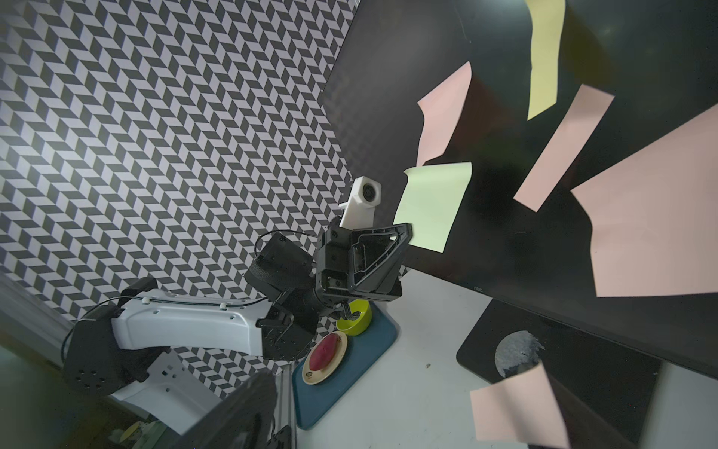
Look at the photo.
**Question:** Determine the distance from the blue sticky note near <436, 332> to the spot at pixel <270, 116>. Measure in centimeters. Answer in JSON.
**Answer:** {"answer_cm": null}

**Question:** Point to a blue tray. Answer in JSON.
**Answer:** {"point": [350, 373]}

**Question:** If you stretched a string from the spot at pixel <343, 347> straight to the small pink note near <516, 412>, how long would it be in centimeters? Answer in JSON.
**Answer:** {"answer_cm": 62.0}

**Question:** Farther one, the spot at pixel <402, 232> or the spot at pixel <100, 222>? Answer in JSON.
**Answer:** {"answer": "spot at pixel <100, 222>"}

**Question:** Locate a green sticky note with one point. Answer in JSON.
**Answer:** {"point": [430, 206]}

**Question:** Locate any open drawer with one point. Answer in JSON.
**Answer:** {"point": null}

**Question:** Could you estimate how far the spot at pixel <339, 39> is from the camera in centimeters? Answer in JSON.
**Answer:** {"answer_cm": 67.6}

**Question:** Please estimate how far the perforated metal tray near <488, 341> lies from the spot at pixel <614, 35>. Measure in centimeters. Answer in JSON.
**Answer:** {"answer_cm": null}

